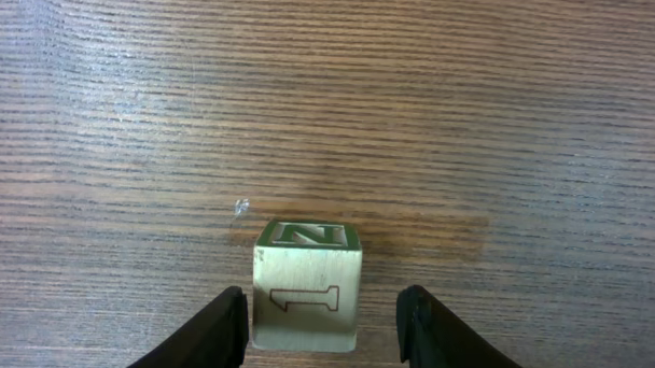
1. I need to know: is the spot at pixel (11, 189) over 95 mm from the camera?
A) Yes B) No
A) Yes
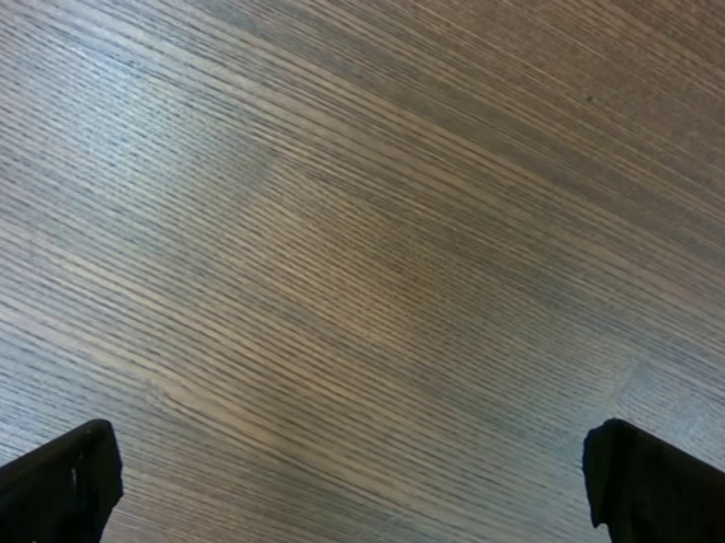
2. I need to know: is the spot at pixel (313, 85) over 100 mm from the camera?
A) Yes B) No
A) Yes
